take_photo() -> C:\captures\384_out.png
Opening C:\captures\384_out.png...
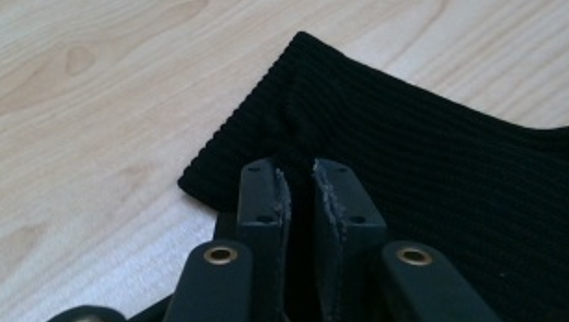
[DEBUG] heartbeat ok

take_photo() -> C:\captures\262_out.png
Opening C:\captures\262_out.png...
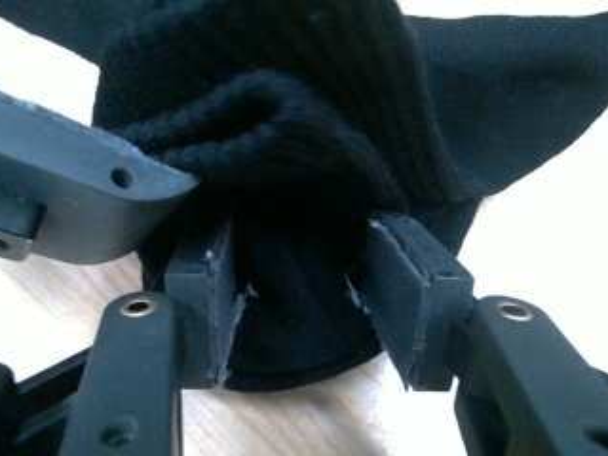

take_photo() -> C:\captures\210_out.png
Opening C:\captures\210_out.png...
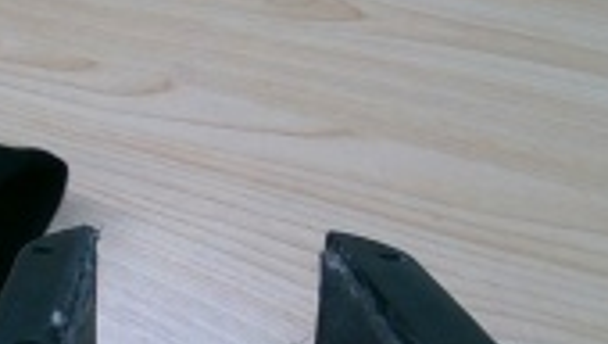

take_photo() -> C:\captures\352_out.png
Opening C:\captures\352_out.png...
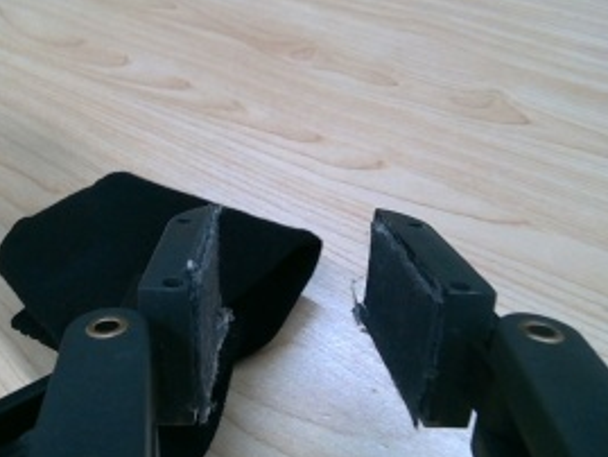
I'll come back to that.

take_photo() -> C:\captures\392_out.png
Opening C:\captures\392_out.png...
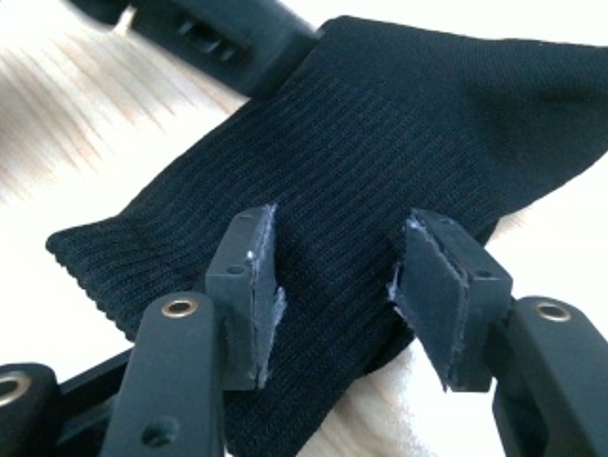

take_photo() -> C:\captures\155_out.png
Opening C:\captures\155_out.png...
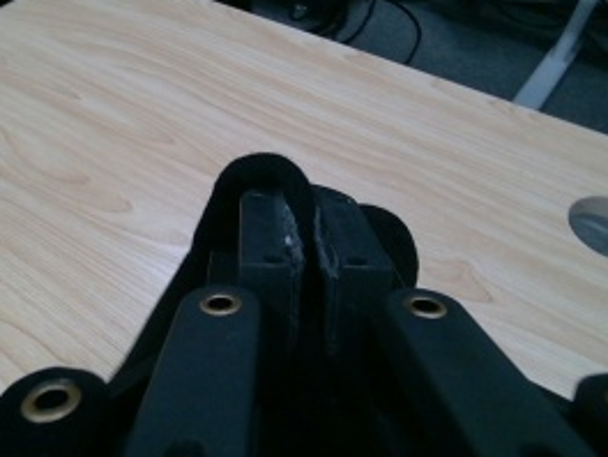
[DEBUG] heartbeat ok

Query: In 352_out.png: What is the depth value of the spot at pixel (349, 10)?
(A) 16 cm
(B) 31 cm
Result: B
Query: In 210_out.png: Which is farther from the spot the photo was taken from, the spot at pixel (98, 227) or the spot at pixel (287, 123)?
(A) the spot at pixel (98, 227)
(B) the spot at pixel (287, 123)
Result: B
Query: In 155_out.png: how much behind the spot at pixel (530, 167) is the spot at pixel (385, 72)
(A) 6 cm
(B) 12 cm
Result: A
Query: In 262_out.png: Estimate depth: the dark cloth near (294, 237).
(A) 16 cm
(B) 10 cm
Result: B
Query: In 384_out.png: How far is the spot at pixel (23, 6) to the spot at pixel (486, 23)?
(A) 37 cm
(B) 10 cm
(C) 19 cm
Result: C
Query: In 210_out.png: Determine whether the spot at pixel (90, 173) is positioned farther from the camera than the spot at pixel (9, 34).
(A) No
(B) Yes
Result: A
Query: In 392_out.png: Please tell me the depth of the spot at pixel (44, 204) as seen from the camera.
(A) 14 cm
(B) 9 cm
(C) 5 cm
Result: A
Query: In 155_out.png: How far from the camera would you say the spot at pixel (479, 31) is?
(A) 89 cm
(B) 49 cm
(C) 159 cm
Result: C
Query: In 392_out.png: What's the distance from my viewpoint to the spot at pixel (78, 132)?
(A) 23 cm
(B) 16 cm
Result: B
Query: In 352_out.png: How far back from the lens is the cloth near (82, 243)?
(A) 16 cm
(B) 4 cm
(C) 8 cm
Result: A
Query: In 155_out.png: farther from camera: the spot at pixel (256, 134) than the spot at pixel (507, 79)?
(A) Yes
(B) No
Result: B
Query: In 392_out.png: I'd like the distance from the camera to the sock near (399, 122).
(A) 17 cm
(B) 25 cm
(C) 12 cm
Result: C
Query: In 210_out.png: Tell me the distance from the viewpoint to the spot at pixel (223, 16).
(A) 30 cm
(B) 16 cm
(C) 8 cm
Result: A
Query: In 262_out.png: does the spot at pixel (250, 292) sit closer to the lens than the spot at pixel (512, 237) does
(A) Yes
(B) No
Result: A
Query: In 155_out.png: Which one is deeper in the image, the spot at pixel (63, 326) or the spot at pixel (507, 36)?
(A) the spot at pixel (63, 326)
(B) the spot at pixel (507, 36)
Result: B
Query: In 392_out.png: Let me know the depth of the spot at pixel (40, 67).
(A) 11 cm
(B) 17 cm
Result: B
